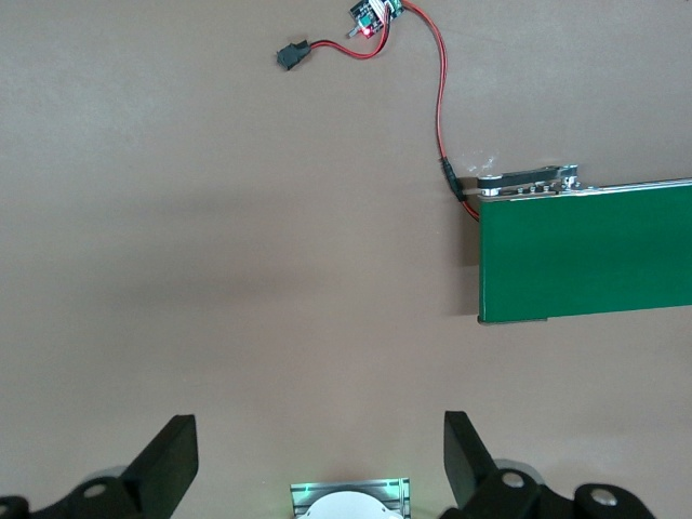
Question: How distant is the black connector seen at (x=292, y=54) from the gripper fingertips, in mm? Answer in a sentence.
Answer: The black connector seen at (x=292, y=54) lies roughly 425 mm from the fingertips.

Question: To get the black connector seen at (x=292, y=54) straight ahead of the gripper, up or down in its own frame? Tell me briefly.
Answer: You'd move up.

